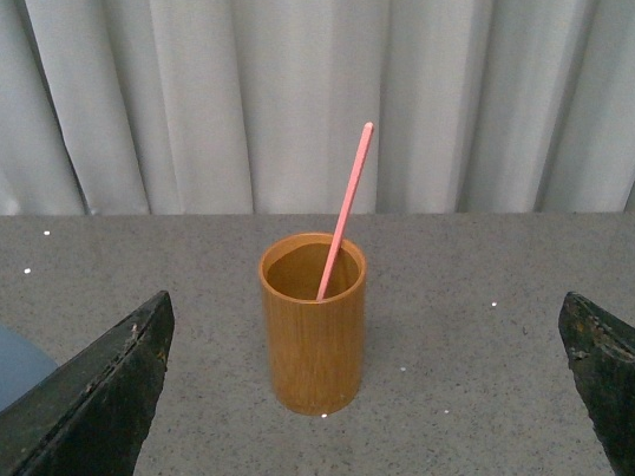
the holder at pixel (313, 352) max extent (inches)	5.7
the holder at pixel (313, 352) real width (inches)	2.9
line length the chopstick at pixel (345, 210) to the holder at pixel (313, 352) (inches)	4.3
